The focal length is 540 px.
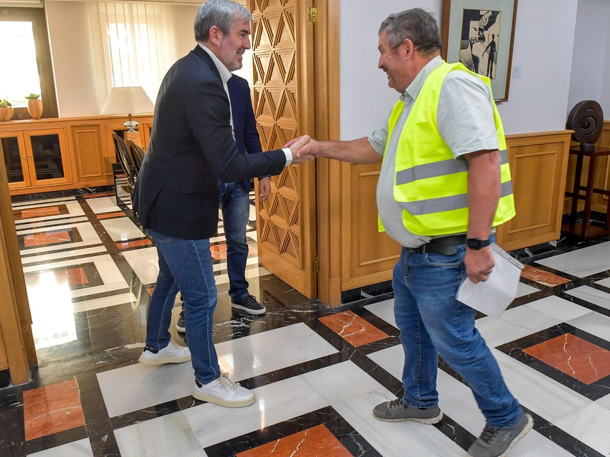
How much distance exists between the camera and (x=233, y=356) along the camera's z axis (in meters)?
2.82

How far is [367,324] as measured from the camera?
10.4 feet

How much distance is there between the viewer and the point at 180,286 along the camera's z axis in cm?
223

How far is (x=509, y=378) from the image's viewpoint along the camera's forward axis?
2.55 m

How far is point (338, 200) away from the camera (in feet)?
10.7

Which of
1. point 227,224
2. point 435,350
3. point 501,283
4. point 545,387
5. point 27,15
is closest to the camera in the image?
point 501,283

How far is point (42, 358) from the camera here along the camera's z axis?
2846 mm

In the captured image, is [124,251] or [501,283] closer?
[501,283]

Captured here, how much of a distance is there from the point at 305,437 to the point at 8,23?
7198 millimetres

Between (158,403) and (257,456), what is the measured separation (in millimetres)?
602

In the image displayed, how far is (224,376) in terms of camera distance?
2.42 m

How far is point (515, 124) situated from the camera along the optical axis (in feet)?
13.3

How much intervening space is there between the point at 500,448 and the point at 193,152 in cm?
156

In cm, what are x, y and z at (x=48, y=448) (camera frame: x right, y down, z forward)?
(-101, 87, 213)

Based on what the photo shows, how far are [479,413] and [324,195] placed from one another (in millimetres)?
1568

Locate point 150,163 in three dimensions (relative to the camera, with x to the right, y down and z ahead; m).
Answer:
(-0.60, -0.25, 2.10)

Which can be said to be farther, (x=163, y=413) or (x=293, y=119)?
(x=293, y=119)

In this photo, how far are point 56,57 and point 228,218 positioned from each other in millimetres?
5317

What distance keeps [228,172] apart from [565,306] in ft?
8.07

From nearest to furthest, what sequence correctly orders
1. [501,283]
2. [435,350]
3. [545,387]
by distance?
[501,283]
[435,350]
[545,387]

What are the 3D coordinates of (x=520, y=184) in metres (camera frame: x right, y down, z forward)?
(1.68, -0.34, 4.16)

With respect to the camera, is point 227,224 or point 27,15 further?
point 27,15

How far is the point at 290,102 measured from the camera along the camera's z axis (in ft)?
11.1
